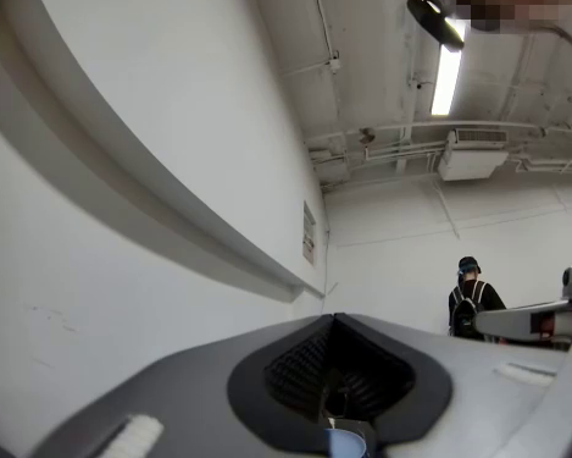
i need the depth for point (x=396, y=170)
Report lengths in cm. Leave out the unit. 227.5
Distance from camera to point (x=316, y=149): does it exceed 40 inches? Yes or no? yes
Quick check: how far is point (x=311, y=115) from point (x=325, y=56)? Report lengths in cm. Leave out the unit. 61.3
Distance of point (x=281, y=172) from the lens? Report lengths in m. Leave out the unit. 1.176
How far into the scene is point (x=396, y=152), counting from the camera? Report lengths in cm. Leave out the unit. 198.9
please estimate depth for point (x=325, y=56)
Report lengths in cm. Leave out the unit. 120.0
